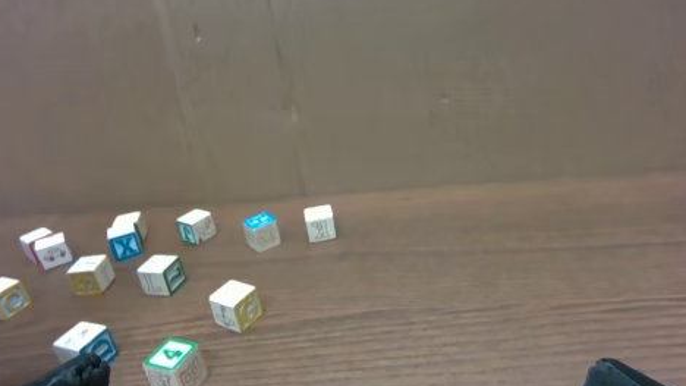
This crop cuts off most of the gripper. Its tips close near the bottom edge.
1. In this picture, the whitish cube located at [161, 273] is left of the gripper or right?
That's left.
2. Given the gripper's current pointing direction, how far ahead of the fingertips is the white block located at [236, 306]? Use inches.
Around 10 inches to go.
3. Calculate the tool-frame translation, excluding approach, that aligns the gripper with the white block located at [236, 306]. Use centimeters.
Move 10 centimeters left and 17 centimeters down.
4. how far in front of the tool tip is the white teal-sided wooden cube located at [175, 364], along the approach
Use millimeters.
Around 186 millimeters forward.
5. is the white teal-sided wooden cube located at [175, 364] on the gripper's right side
no
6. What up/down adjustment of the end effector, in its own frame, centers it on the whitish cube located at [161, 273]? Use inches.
Move 7 inches down.
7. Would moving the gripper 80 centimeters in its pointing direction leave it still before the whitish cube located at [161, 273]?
no
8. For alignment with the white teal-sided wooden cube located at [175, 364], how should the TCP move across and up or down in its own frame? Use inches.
Go 5 inches left and 7 inches down.
